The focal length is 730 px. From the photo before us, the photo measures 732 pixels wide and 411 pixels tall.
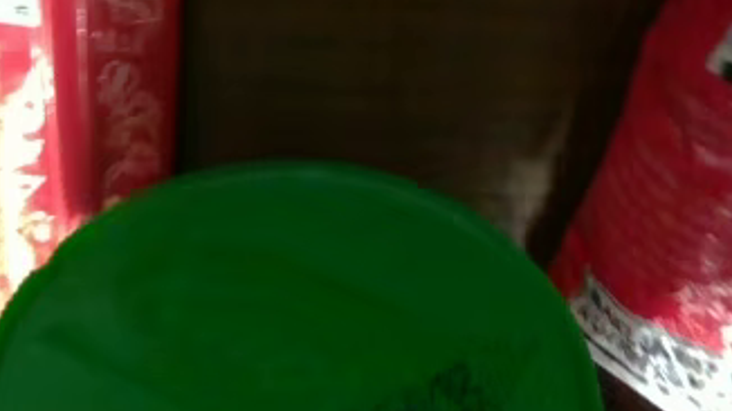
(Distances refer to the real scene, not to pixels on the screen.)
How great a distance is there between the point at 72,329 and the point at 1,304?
52 mm

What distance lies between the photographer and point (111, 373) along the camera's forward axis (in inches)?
2.64

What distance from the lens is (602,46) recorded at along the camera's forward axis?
103mm

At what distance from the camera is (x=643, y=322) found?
0.313 feet

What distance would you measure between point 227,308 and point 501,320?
1.05 inches

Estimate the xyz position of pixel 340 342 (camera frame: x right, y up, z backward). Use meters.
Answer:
(-0.003, -0.013, -0.070)

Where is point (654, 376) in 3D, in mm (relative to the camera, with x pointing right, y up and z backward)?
(35, -21, -98)

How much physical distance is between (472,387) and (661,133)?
0.037 meters

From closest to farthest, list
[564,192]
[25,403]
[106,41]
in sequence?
[25,403]
[106,41]
[564,192]

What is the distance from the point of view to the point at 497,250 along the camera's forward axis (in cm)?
7.6

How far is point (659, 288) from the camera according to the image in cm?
9.2

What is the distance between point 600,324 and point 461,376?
0.116 feet

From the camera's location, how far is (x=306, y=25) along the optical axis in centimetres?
9.9

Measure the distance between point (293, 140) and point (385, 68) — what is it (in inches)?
0.69

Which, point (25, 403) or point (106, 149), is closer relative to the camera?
point (25, 403)

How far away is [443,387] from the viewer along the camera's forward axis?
0.233ft

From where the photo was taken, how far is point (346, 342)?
7.1cm

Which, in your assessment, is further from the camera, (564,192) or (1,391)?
(564,192)

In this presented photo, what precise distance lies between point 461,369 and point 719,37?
0.137 feet

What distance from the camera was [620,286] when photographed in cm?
9.6

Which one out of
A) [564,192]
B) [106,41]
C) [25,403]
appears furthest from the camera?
[564,192]

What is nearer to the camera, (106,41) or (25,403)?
(25,403)

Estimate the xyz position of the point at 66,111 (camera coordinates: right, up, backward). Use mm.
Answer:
(-40, 13, -93)
